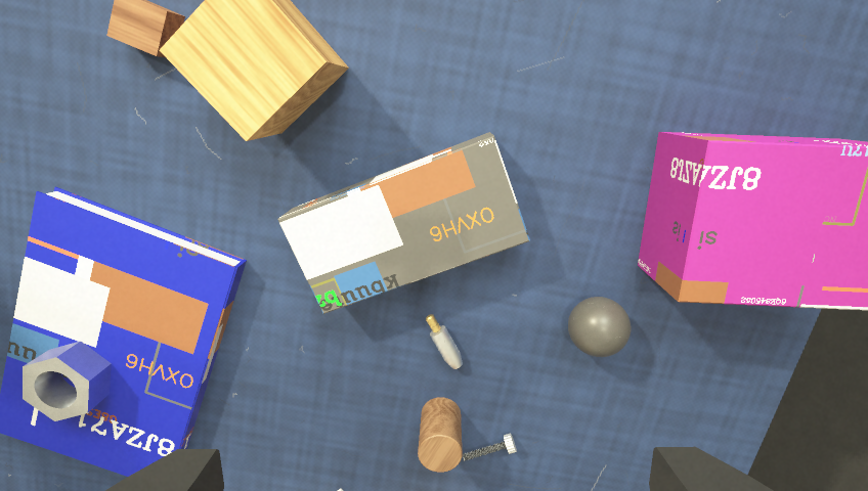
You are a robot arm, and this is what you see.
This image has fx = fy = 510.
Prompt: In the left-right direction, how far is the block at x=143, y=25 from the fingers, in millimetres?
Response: 146 left

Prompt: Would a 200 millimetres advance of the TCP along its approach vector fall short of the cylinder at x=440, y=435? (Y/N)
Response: N

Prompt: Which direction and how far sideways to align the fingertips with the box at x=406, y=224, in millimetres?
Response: 15 left

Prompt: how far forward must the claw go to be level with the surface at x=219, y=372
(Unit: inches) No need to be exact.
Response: 8

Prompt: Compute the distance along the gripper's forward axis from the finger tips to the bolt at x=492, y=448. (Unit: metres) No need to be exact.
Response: 0.19

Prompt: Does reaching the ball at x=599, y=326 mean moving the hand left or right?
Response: right

